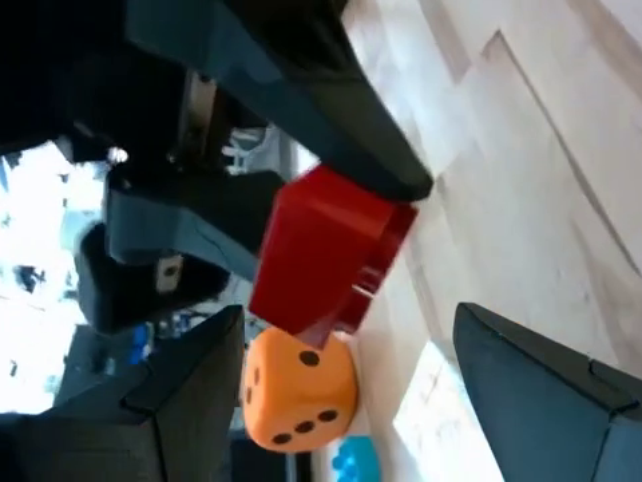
- the orange die depth value: 335 millimeters
- sideways alignment to the orange die: left: 22 millimeters
- the orange die vertical alignment error from the tool axis, hand camera: down: 164 millimeters
